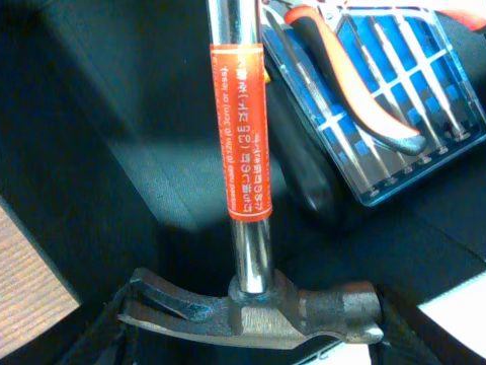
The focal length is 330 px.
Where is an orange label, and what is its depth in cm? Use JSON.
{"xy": [237, 60], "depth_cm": 6.0}
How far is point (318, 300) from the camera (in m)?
0.086
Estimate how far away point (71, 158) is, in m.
0.136
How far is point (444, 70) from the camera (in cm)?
16.3
